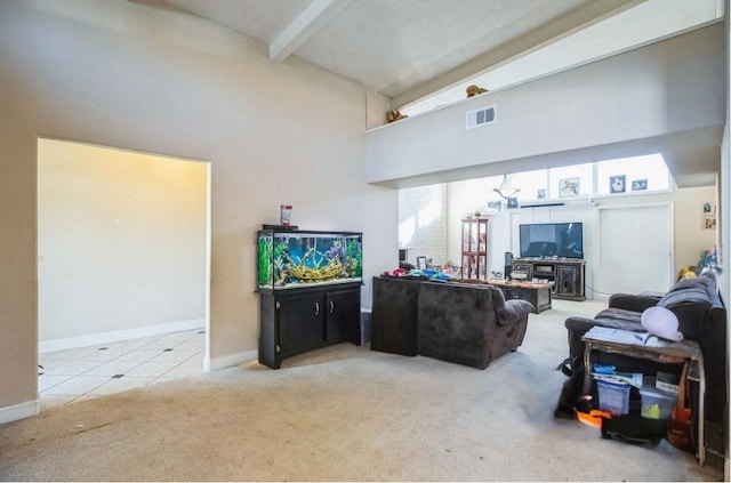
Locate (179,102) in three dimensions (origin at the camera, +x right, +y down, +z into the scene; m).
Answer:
(-1.69, -1.27, 3.24)

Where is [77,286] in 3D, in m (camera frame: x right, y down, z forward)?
(-3.37, 0.52, 4.15)

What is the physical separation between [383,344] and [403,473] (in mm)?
2078

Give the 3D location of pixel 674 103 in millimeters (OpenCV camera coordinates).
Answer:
(2170, -971, 2498)

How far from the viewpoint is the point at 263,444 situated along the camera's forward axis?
2143 millimetres

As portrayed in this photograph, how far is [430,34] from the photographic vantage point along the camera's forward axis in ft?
12.1

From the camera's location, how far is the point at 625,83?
2699 millimetres

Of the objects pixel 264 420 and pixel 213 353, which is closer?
pixel 264 420

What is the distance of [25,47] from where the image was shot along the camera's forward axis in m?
2.54

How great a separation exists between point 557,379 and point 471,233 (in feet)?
20.3

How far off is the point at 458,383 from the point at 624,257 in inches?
242

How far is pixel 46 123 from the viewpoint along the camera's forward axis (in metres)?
2.61

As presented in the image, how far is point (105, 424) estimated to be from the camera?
2.39 m

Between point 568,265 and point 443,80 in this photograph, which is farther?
point 568,265

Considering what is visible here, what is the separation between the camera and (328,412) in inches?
99.7

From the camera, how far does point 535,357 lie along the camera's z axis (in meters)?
3.75

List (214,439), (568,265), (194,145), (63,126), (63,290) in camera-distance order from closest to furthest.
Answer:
(214,439) → (63,126) → (194,145) → (63,290) → (568,265)

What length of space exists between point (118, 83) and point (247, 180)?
1.29 metres

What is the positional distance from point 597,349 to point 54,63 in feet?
14.9

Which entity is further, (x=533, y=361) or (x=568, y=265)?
(x=568, y=265)

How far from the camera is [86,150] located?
4.17m

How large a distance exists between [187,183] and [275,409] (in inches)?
146

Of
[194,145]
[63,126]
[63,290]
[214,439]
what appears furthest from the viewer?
[63,290]
